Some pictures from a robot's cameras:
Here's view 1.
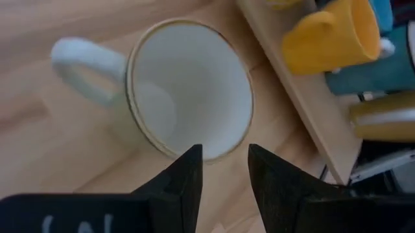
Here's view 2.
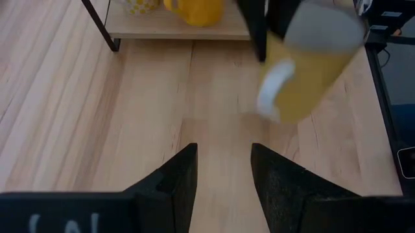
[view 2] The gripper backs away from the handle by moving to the left.
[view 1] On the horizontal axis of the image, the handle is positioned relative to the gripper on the left.
